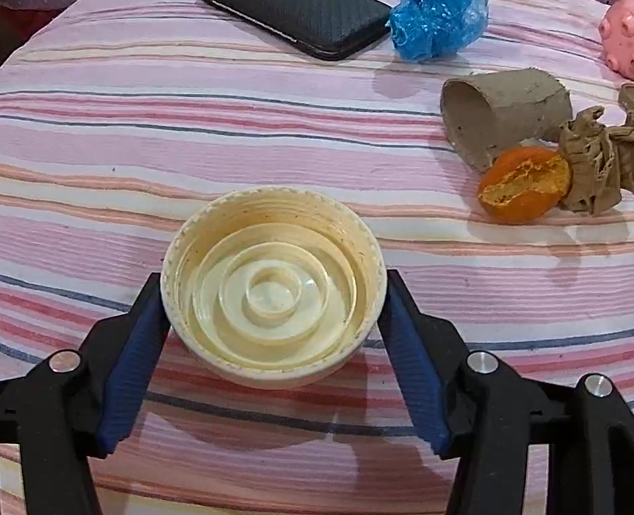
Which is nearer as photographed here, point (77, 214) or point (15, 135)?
point (77, 214)

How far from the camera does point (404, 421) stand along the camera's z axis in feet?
0.407

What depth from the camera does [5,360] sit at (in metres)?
0.123

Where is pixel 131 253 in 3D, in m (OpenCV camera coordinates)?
(-0.073, 0.000, 0.157)

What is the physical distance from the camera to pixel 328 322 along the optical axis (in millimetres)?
112

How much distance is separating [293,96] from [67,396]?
0.197 metres

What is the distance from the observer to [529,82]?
17.4 cm

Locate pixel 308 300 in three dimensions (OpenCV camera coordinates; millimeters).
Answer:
(-2, 12, 116)

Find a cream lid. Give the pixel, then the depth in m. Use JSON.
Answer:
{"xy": [272, 289], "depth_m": 0.119}

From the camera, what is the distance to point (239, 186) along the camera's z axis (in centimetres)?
18.1

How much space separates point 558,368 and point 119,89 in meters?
0.267

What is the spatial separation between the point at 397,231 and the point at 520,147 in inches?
2.54

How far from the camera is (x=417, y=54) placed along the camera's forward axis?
221 millimetres

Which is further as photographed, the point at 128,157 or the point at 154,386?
the point at 128,157

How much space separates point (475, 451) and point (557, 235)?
0.453 feet

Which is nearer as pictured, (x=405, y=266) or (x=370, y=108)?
(x=405, y=266)

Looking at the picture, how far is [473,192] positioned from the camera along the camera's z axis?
7.15 inches

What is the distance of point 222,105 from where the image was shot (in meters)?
0.214
